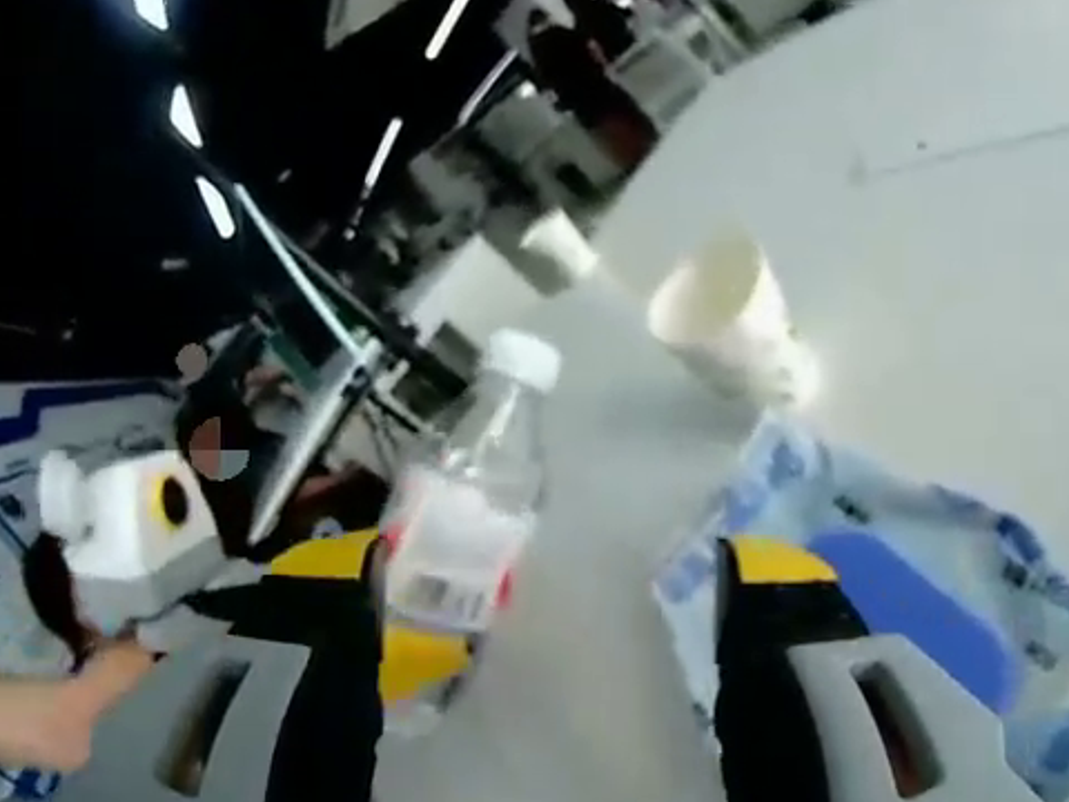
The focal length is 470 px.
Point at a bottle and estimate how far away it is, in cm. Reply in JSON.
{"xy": [459, 520], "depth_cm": 15.0}
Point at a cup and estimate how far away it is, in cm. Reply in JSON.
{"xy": [711, 281], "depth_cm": 23.1}
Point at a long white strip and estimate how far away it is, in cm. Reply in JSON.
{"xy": [439, 36], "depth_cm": 385.7}
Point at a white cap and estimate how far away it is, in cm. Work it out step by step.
Location: (524, 357)
Opposite edges: (486, 343), (557, 371)
Span in the image = sqrt((557 - 486)^2 + (371 - 343)^2) = 76 px
Real span: about 2.9 cm
Distance from the camera = focal length * real span / span in the image = 470 * 2.9 / 76 = 17.9 cm
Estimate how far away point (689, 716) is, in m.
0.139
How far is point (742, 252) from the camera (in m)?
0.213
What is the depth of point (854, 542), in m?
0.138
